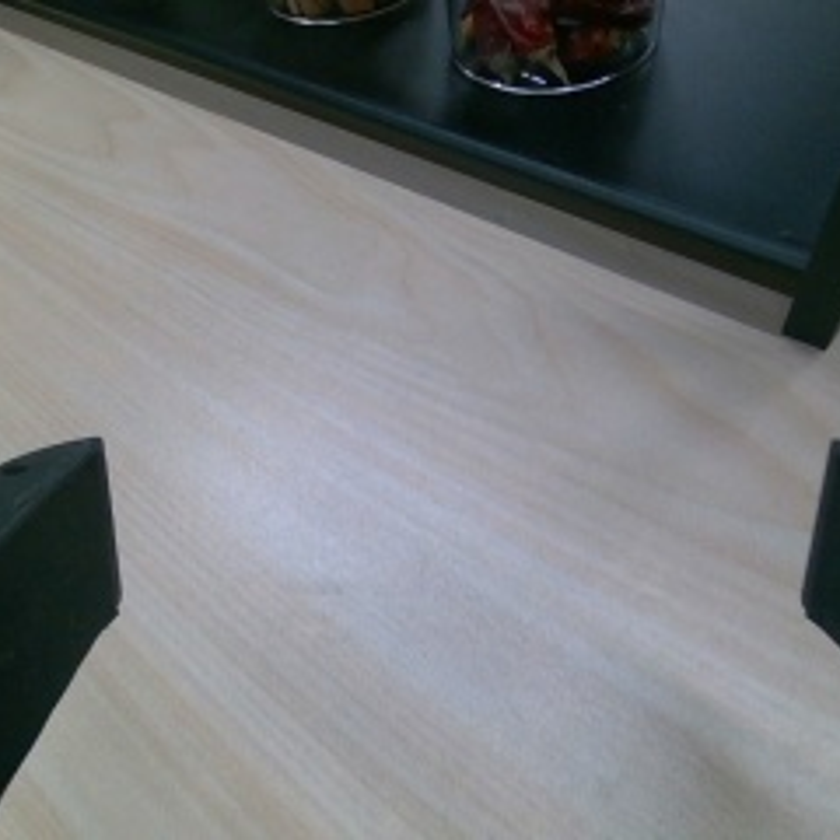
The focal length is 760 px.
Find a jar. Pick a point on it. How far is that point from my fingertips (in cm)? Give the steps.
Where the fingertips would meet: at (450, 463), depth ≈ 11.2 cm
Jar: at (533, 43), depth ≈ 21.5 cm
Forward = object depth − fingertip depth = 21.5 − 11.2 = 10.3 cm
Right of the fingertips ≈ 3.2 cm
Down from the fingertips ≈ -11.3 cm
Total distance = √(forward² + right² + down²) = √(10.3² + 3.2² + (-11.3)²) = 15.6 cm
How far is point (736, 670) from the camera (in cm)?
13.4
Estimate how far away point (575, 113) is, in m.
0.217
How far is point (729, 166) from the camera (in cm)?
19.5
